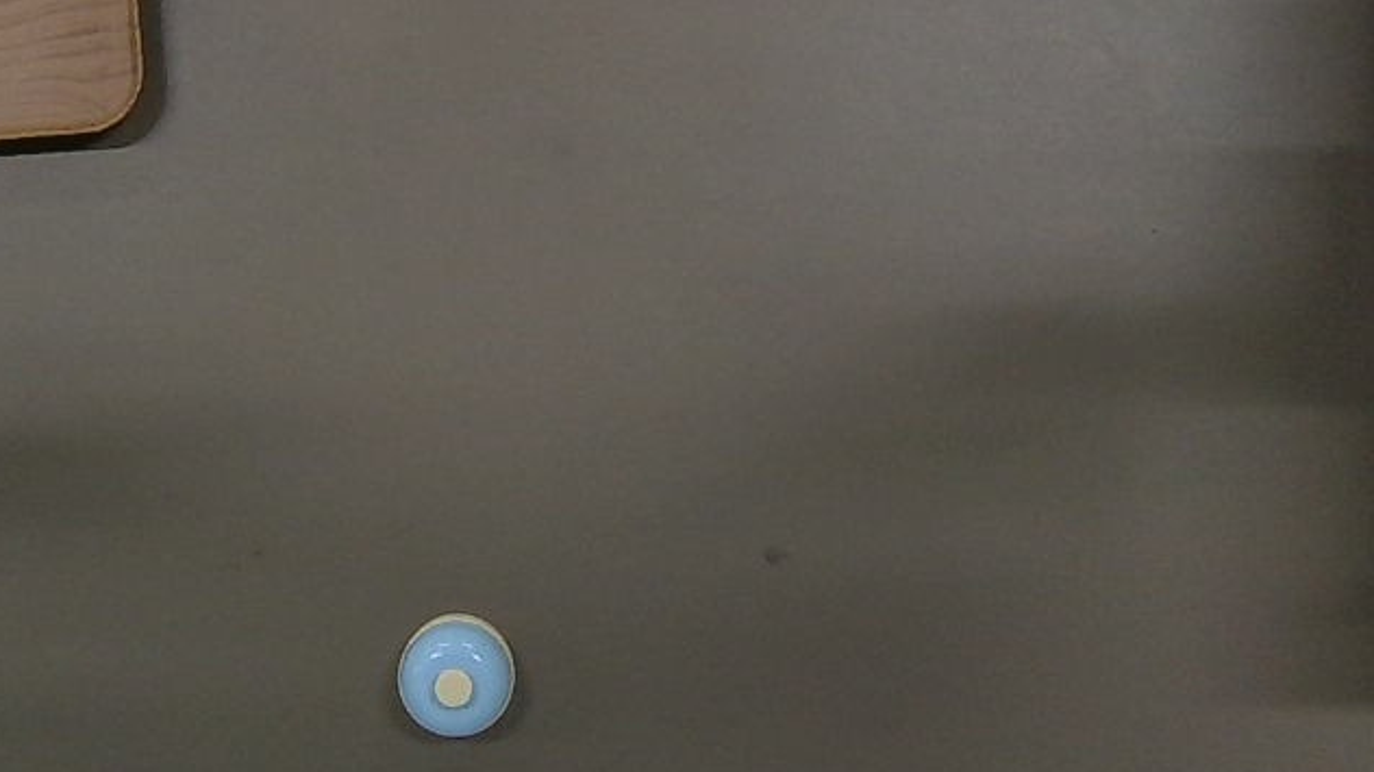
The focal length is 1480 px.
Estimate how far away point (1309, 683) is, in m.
0.836
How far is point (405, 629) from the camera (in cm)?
82.9
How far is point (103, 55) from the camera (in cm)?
85.1
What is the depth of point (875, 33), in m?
0.865
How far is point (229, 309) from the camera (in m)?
0.846
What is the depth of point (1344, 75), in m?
0.860
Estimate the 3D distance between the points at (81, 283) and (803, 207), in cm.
41.6
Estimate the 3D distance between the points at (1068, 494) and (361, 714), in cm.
41.9
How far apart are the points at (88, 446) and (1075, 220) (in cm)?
58.0
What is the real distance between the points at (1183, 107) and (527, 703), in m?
0.508
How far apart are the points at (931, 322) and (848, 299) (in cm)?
4.9
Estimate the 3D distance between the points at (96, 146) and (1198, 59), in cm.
64.0
